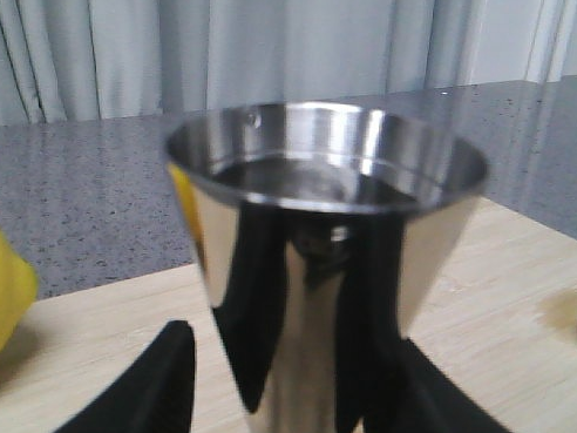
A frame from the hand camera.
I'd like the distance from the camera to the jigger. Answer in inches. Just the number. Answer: 2.5
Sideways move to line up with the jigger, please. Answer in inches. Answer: right 0.2
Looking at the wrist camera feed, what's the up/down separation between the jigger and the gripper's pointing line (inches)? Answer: up 1.9
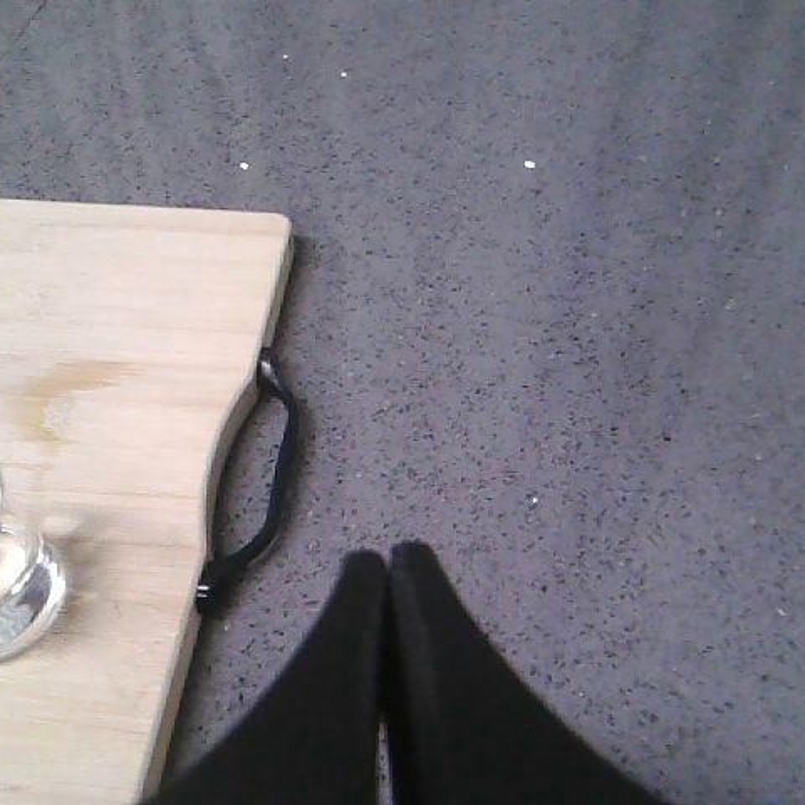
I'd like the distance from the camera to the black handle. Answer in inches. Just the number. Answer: 11.0
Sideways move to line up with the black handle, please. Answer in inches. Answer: left 2.2
